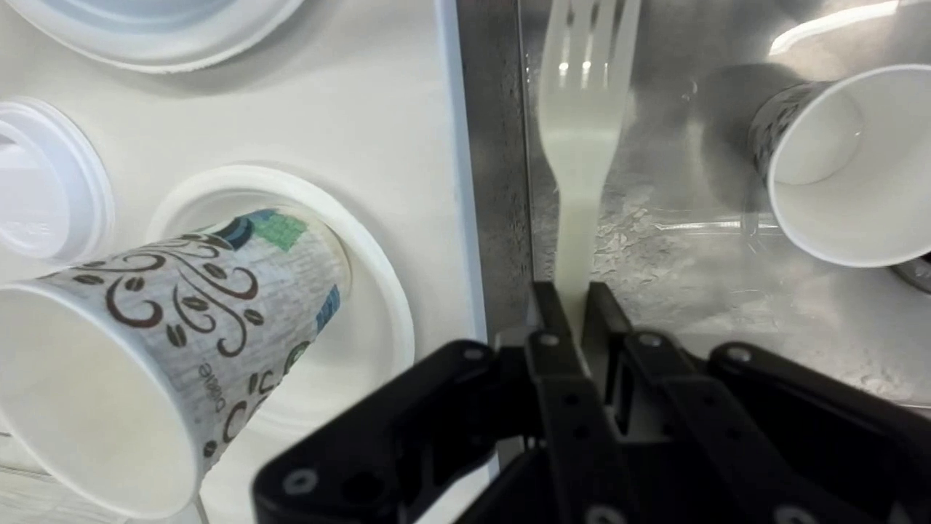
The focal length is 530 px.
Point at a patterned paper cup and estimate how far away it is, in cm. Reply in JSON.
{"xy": [156, 335], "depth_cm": 15.4}
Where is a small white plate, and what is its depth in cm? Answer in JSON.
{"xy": [143, 35], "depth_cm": 22.5}
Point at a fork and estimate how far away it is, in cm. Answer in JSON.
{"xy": [586, 66], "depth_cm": 15.6}
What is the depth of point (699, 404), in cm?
9.6
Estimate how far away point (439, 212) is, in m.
0.23
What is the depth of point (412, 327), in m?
0.25
